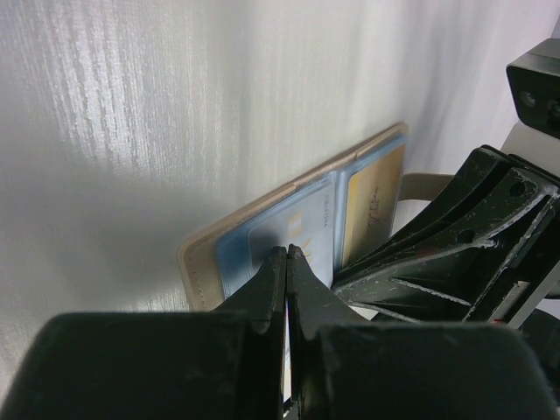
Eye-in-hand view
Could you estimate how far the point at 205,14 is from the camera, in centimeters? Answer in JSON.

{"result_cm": 9.2}

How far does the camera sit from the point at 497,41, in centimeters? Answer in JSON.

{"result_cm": 27.6}

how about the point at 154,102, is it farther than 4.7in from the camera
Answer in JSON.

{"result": false}

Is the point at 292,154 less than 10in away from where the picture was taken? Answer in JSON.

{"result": true}

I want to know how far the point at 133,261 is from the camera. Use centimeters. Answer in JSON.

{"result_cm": 10.4}

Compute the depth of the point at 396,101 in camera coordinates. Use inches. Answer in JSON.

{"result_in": 7.4}

